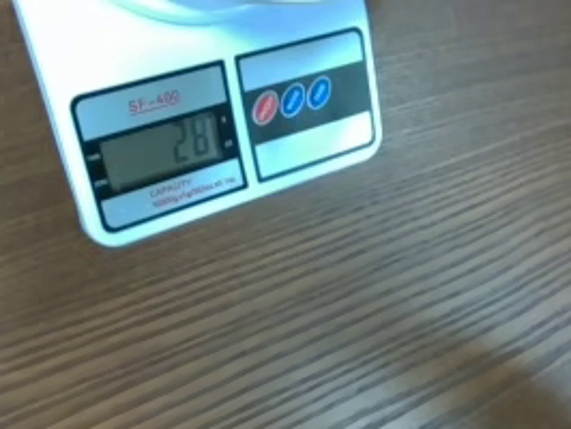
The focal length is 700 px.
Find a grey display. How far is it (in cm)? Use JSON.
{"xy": [170, 146], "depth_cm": 28.6}
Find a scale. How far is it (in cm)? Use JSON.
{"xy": [209, 91], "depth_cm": 28.8}
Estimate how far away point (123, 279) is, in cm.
30.3
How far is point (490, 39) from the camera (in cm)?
38.2
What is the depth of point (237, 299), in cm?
32.9
